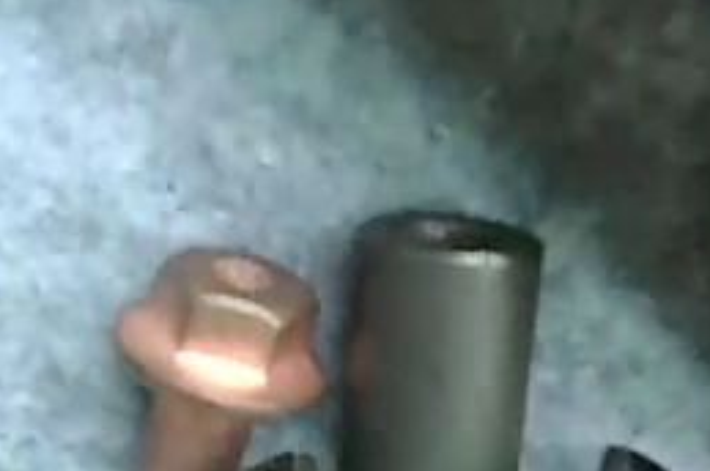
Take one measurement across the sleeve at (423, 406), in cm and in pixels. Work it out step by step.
Actual size ≈ 1.8 cm
Endpoints: (337, 399), (525, 416)
Size in the image = √((525 − 337)² + (416 − 399)²) = 189 px
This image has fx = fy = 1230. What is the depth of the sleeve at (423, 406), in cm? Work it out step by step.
Depth = focal length × actual size / size in the image = 1230 × 1.8 / 189 = 11.7 cm
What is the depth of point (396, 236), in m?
0.111
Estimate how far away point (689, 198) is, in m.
0.121
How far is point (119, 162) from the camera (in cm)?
11.9
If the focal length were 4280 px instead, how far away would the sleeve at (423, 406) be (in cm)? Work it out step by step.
Depth = focal length × actual size / size in the image = 4280 × 1.8 / 189 = 40.8 cm
